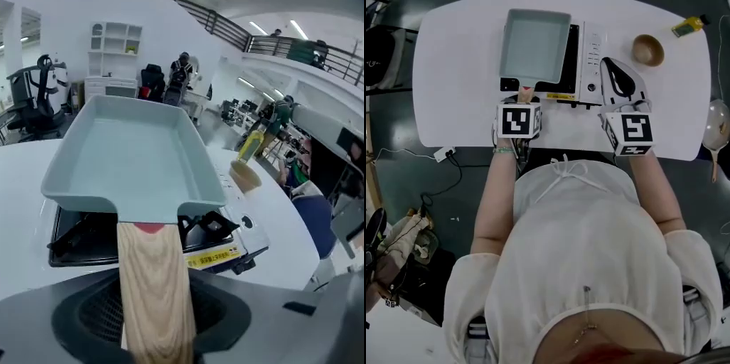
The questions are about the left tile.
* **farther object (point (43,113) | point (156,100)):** point (156,100)
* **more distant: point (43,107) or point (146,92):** point (146,92)
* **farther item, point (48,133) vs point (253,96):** point (253,96)
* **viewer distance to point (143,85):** 8.5 feet
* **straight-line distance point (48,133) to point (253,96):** 22.6 feet
